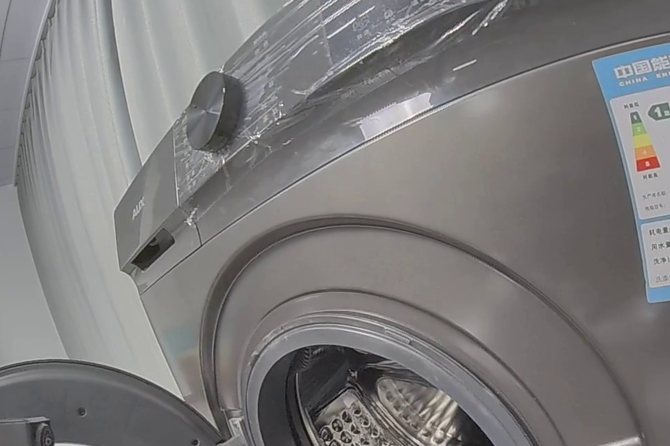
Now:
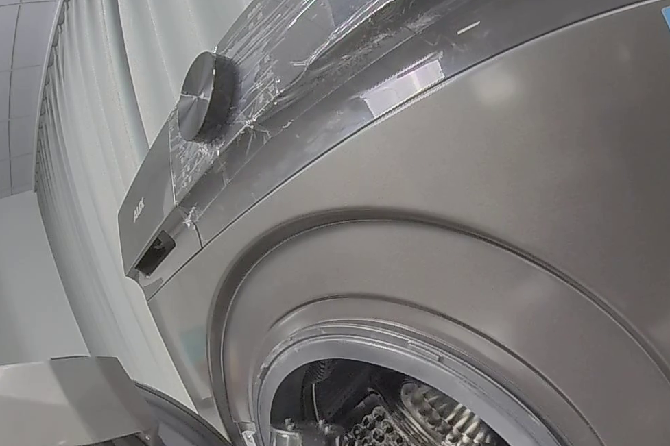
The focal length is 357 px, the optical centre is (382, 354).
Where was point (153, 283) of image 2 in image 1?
[147, 277]
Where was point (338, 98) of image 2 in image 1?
[332, 124]
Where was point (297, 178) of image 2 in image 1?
[294, 188]
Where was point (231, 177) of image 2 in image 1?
[233, 184]
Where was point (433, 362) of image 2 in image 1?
[405, 347]
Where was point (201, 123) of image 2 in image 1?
[210, 135]
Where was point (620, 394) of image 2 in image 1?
[560, 371]
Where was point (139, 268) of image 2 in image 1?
[135, 263]
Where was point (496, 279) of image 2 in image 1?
[457, 277]
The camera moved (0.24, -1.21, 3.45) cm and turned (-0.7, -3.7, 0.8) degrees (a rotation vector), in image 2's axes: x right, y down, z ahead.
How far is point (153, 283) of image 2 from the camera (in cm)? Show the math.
Same point in image 1: (147, 277)
Lens distortion: too large to triangulate
Depth by eye: about 36.0 cm
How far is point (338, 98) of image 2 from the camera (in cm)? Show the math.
Same point in image 1: (332, 124)
Lens distortion: too large to triangulate
Depth by eye: about 14.5 cm
